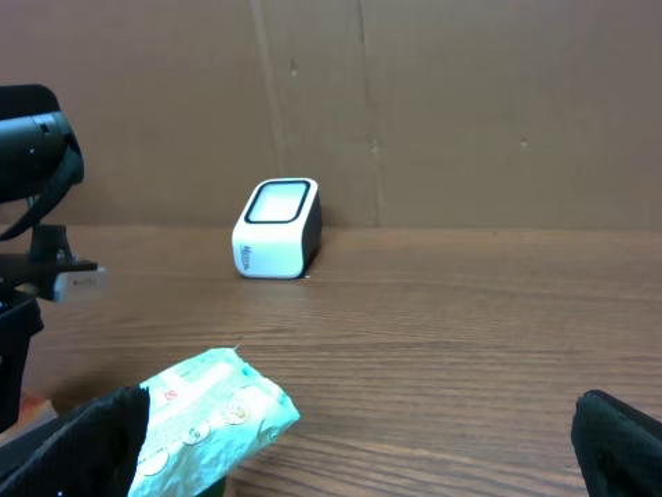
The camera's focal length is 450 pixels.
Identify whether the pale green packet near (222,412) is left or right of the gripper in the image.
left
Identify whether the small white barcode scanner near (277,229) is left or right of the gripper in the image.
left
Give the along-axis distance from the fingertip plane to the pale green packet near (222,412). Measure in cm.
9 cm from the fingertips.
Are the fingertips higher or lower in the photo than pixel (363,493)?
In the photo, the fingertips appear higher than pixel (363,493).
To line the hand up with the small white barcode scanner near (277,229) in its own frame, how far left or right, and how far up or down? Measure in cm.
You'd move 10 cm to the left and 13 cm down.
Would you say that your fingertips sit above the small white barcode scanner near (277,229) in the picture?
No.
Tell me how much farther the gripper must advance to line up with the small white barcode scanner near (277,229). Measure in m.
Roughly 0.41 m.
